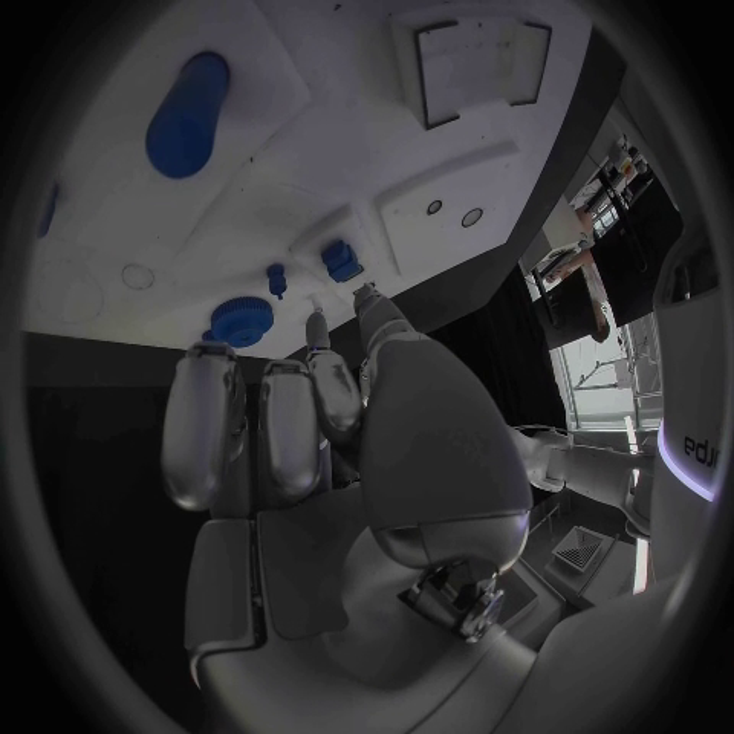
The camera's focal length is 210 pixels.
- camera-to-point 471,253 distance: 227 millimeters
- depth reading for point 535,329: 1152 millimeters
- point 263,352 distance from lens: 282 millimeters
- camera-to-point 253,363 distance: 309 millimeters
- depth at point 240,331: 165 millimeters
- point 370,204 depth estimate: 124 millimeters
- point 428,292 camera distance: 319 millimeters
